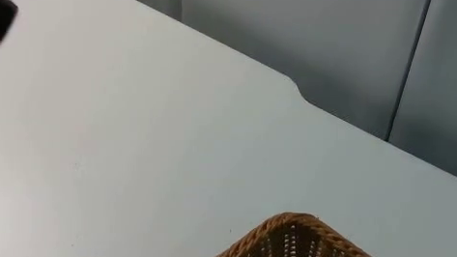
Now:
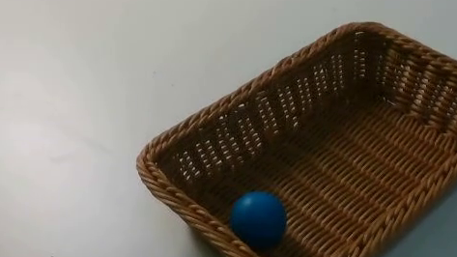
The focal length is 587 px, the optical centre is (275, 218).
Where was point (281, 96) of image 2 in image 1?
out of view
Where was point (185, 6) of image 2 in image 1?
[112, 154]
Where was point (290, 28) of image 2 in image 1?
[221, 186]
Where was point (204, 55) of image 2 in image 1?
[129, 221]
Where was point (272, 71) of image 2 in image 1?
out of view
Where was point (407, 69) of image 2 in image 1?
out of view
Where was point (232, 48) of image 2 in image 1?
[159, 212]
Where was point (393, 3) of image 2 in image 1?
[326, 155]
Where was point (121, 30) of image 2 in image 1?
[39, 186]
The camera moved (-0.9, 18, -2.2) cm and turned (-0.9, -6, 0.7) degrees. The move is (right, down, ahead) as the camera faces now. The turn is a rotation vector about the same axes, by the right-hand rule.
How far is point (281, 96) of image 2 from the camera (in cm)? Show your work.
Match in image 1: out of view, so can't triangulate
Depth ≈ 54.9 cm
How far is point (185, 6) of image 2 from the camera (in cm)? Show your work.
Match in image 1: (112, 154)
Lens distortion: small
Without the rotation = (112, 154) rotated by (0.9, 6, -0.7) degrees = (176, 148)
Parallax in y = 148 - 6 = 142 px
Pixels from centre = 148 - 218 = -70 px
Depth = (focal length * move down - pixels from centre * move ahead) / parallax = (587 * 18 - (-70) * (-2.2)) / 142 = (10566 - 154) / 142 = 10412 / 142 = 73.3 cm
